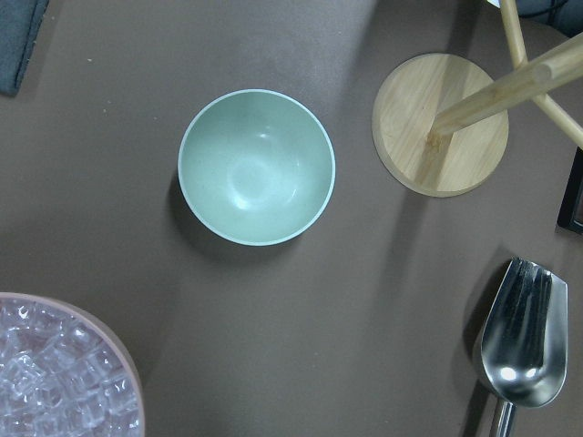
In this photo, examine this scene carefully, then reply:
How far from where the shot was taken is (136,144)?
1.307 ft

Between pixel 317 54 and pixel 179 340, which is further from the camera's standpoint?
pixel 317 54

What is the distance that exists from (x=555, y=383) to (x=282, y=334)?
0.888ft

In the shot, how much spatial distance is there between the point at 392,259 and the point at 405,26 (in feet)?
0.806

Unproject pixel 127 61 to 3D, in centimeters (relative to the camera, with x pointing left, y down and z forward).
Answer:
(15.7, -14.8, 40.0)

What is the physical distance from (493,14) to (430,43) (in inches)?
3.30

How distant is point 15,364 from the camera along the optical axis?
0.325 meters

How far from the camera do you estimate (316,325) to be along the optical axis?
417 millimetres

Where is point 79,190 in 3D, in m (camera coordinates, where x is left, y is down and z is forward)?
(0.197, -0.024, 0.389)

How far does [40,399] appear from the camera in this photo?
1.070 feet

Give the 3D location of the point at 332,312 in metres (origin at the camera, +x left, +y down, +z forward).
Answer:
(-0.040, 0.095, 0.420)

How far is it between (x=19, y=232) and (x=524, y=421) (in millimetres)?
537

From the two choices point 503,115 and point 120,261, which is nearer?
point 120,261

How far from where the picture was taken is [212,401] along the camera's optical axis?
399 millimetres

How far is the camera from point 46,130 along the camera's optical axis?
0.387 m

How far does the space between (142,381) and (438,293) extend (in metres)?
0.304

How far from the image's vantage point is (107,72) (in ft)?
1.303

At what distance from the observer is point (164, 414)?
392mm

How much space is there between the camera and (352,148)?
0.431 meters

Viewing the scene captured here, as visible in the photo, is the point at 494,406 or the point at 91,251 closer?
the point at 91,251

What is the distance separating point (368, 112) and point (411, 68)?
63 mm
